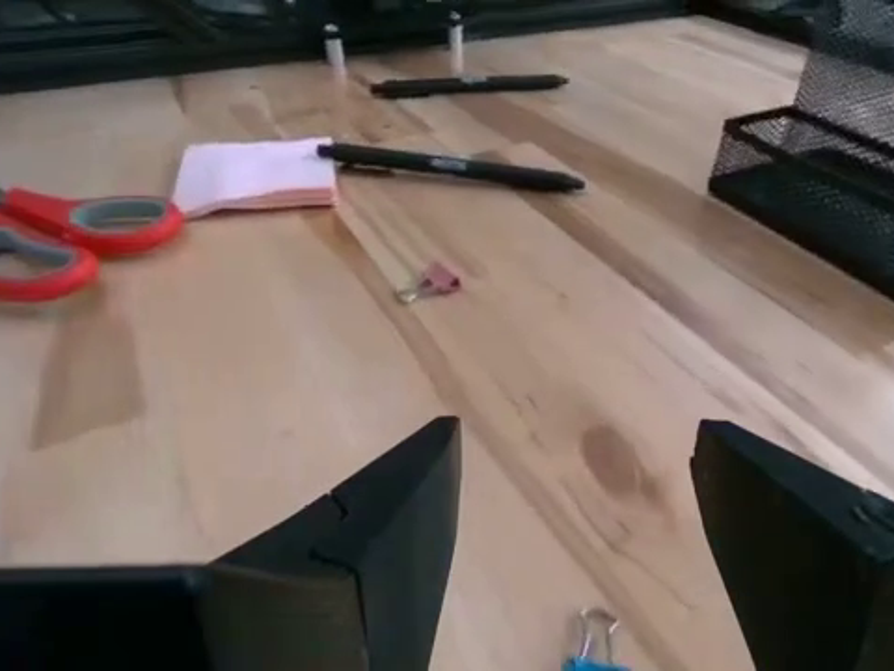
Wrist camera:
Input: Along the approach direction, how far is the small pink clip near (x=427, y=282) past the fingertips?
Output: ~14.4 centimetres
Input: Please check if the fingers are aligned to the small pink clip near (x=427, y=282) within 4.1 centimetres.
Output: No
